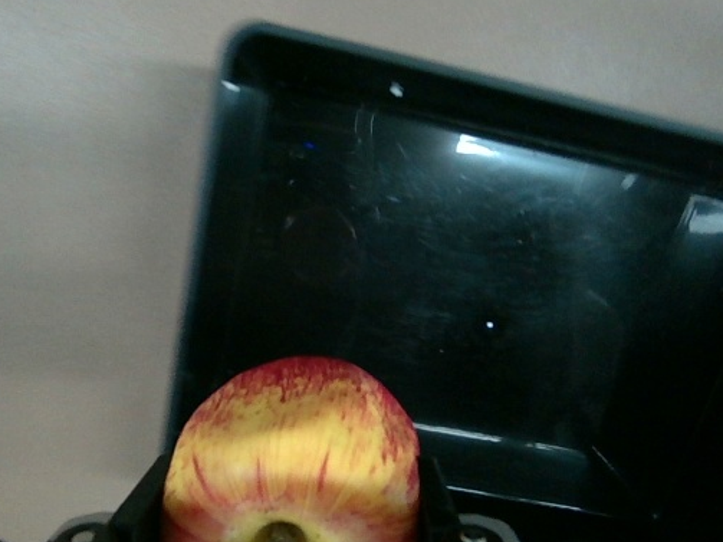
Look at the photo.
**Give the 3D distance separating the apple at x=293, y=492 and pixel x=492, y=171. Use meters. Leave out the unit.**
0.230

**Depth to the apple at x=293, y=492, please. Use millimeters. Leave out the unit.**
117

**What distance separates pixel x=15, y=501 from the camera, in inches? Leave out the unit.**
13.3

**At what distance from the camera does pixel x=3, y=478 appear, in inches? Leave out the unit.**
13.1

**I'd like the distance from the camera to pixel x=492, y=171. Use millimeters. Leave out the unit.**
305

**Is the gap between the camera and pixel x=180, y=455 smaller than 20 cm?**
yes

